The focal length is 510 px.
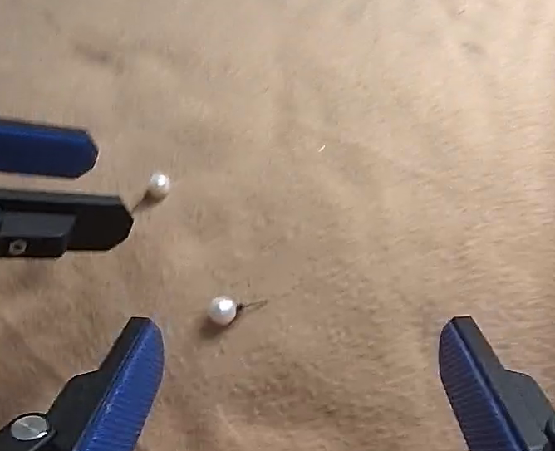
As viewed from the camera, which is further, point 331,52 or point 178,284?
point 331,52

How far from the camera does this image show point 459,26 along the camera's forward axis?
0.224 meters

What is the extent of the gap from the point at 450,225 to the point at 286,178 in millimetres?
62

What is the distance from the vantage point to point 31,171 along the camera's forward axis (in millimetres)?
157

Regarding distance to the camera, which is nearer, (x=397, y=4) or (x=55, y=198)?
(x=55, y=198)

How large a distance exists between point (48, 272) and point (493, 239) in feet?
0.537

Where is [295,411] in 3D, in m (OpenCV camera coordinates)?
(0.005, 0.056, 0.147)

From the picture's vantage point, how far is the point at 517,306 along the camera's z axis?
152 millimetres

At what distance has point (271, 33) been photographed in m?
0.235

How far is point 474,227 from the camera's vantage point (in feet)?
0.554

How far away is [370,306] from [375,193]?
0.043 m

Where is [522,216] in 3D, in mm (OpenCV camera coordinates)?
(88, -2, 169)

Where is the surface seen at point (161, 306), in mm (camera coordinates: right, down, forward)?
(-39, 28, 170)

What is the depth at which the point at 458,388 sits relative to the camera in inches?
3.93

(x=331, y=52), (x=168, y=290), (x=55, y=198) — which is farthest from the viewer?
(x=331, y=52)

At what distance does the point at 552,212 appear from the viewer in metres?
0.167

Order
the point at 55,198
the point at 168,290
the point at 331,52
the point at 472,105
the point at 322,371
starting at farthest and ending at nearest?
the point at 331,52 > the point at 472,105 > the point at 168,290 > the point at 322,371 > the point at 55,198

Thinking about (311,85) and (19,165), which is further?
(311,85)

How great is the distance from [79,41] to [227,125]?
116 millimetres

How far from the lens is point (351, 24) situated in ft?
0.762

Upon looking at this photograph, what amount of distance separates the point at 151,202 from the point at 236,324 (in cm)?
6.1

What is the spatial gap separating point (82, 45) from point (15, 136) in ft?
0.417

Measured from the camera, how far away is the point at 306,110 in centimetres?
20.5
